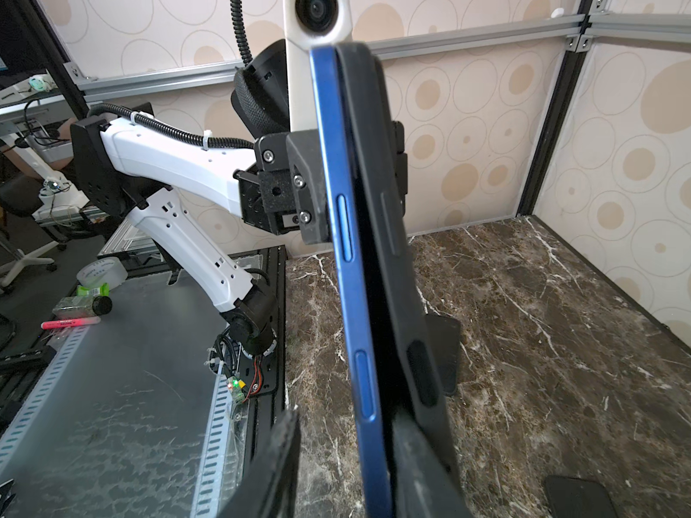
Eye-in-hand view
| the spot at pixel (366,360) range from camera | 7.7 centimetres. |
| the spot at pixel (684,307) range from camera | 53.6 centimetres. |
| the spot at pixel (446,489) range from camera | 6.2 centimetres. |
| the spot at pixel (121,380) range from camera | 56.3 centimetres. |
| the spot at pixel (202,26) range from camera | 52.4 centimetres. |
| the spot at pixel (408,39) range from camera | 57.1 centimetres. |
